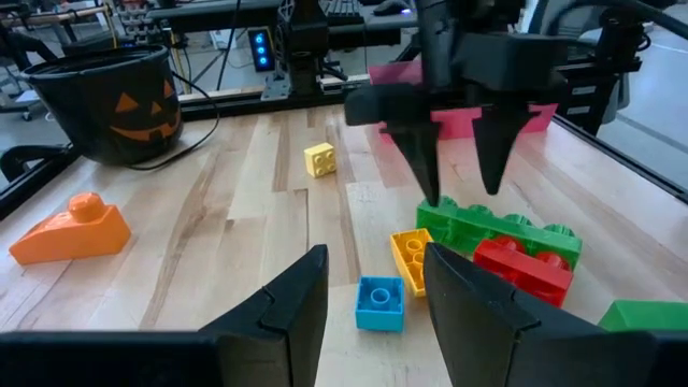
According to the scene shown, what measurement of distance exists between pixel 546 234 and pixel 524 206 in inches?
3.37

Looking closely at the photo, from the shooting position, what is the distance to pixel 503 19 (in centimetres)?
25.7

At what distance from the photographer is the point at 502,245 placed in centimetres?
25.9

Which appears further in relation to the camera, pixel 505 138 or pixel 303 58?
pixel 303 58

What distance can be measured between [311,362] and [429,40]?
25.8cm

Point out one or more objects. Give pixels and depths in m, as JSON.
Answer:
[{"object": "small yellow brick", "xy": [320, 159], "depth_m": 0.421}]

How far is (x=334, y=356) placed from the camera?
0.230 meters

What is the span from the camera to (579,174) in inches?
15.21

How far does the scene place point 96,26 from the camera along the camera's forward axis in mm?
4385

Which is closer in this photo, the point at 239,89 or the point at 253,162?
the point at 253,162

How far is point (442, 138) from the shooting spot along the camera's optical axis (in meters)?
0.482

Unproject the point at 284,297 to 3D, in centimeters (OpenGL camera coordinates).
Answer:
(-1.3, -2.0, -7.0)

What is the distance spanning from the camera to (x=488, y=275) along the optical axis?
0.268ft

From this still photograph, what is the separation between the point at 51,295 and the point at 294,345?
0.342 m

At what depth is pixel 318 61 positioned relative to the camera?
63.0 centimetres

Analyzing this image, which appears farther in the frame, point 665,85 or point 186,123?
point 665,85

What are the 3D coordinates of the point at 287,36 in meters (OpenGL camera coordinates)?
(-0.095, 0.256, -0.553)

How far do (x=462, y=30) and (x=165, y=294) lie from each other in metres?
0.313
